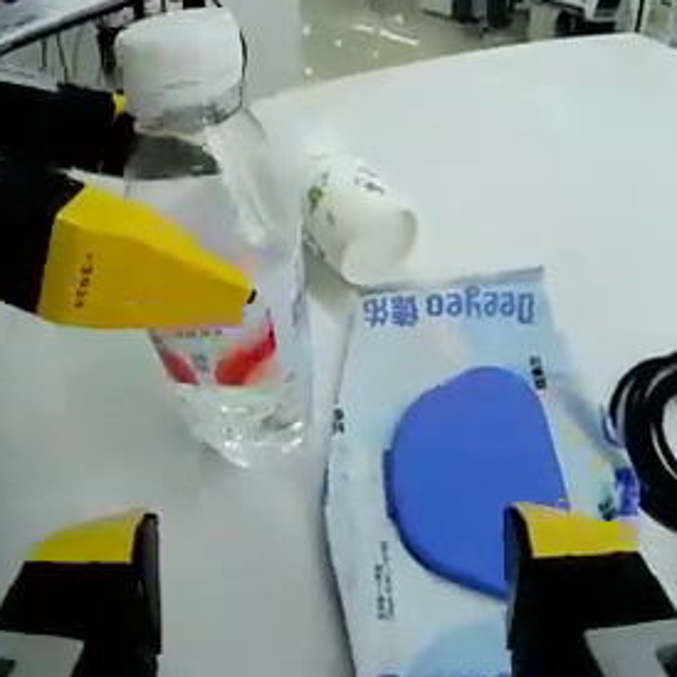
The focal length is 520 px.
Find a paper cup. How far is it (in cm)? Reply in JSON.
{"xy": [361, 228], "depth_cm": 26.5}
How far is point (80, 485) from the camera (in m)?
0.21
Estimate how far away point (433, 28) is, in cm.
345.0
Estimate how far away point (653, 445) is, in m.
0.20
